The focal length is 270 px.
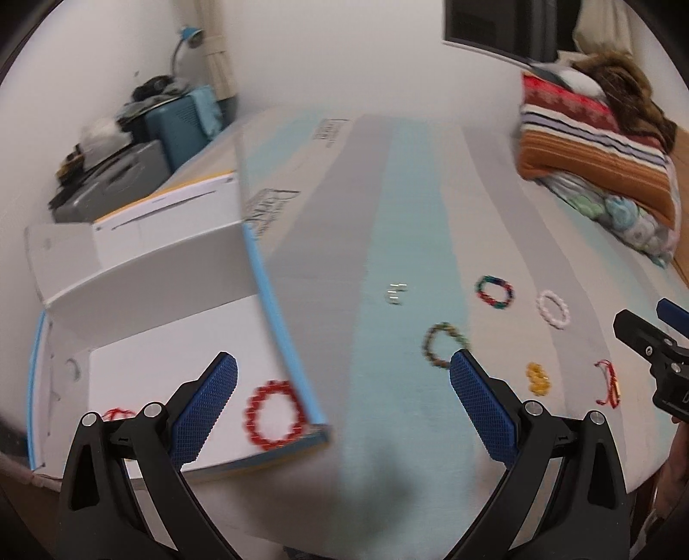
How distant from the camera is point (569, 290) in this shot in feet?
1.192

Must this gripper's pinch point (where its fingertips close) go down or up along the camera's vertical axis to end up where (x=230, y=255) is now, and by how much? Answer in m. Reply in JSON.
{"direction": "up", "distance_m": 0.069}

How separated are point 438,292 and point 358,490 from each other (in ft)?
0.916

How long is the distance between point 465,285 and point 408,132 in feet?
2.548

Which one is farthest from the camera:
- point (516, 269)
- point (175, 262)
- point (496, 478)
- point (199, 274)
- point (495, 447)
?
point (516, 269)

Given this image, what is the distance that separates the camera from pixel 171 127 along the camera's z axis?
2.359 ft

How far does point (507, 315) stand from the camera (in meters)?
0.333

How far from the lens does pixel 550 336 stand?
302mm

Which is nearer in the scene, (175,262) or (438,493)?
(438,493)

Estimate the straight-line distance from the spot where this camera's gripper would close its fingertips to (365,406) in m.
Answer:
0.163

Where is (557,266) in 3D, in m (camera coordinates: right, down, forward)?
(0.440, -0.035, 0.411)

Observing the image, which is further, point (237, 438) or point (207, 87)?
point (207, 87)

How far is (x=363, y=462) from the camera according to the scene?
220 millimetres

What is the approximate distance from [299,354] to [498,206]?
58.8cm

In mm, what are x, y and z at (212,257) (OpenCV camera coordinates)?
(-155, -31, 288)

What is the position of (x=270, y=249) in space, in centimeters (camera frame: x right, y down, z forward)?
(-12.2, -5.8, 43.4)

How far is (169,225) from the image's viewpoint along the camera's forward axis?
0.432 metres

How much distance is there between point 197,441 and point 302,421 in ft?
0.655

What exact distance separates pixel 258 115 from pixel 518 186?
1103 mm

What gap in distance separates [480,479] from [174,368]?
38.3 centimetres

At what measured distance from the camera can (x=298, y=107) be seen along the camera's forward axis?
1.033 m

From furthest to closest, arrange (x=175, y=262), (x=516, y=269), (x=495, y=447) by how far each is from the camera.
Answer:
(x=516, y=269) → (x=175, y=262) → (x=495, y=447)

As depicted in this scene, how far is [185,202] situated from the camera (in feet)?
1.428

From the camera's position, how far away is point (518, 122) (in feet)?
2.786

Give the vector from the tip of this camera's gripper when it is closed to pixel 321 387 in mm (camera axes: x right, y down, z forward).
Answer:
(-23, 79, 145)

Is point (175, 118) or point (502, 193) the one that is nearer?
point (502, 193)

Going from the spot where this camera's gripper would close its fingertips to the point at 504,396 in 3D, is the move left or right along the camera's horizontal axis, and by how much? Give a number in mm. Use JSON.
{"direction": "right", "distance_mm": 54}
